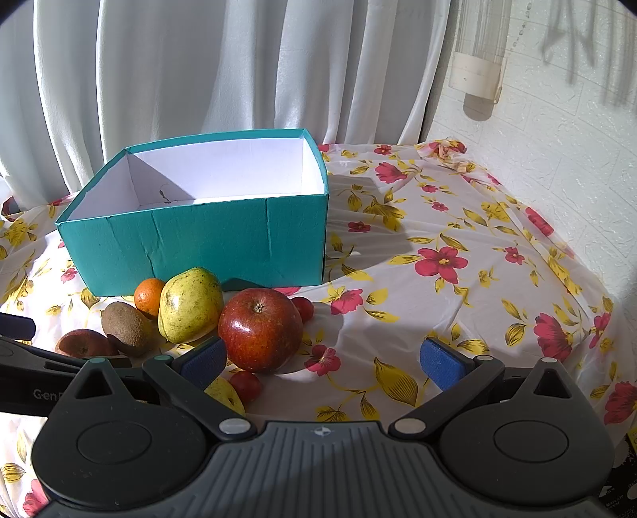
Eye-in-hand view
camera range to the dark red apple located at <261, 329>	8 in
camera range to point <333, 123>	23 in
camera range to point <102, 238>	9 in
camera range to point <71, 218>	9 in
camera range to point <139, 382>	3 in
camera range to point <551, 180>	16 in
